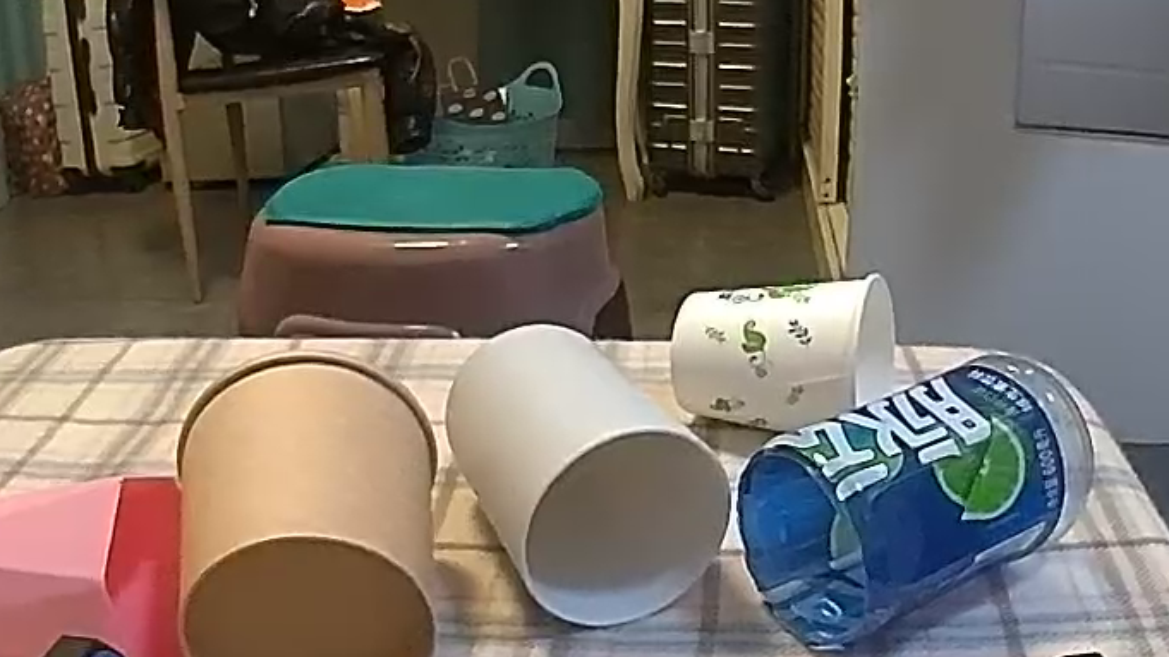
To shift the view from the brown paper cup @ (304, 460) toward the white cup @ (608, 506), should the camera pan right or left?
right

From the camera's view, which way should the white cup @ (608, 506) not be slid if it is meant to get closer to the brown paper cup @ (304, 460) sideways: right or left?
right

